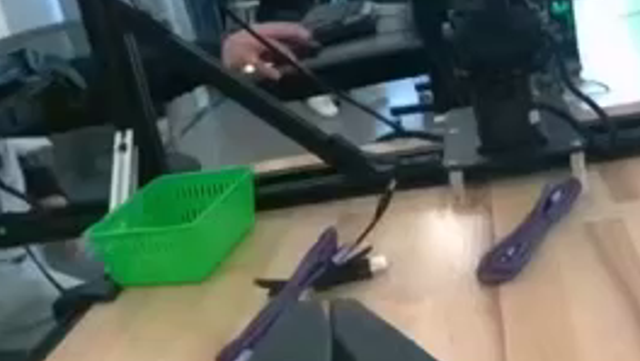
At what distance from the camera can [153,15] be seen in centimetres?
76.5

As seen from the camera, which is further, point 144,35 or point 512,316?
point 144,35

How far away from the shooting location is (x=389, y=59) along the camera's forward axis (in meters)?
1.255

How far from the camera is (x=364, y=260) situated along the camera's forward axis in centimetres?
59.5

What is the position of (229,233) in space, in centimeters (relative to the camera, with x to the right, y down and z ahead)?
(-8.3, 4.8, 69.9)

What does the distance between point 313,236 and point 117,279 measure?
6.99 inches

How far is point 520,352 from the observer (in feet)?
1.509

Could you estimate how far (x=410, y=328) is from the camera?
0.512m

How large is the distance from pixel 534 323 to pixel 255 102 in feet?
1.237

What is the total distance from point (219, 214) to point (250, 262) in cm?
5.0

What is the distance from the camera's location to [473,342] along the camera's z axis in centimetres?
48.1

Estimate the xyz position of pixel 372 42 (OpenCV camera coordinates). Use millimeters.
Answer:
(80, -221, 1278)

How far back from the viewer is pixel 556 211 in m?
0.624

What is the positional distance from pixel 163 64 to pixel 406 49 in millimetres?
535

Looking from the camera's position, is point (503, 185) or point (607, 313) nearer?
point (607, 313)

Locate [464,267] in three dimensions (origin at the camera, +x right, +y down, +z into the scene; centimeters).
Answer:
(10.3, 6.4, 58.2)

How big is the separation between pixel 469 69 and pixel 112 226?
0.354 metres

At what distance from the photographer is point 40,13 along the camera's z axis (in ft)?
16.481

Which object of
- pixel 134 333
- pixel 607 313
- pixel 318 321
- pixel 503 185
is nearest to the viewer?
pixel 318 321

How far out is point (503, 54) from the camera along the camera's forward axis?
71.5 cm

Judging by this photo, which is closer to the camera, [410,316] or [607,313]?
[607,313]

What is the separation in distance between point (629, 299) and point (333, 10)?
1013 millimetres

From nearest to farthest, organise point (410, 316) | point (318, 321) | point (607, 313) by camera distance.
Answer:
point (318, 321) → point (607, 313) → point (410, 316)
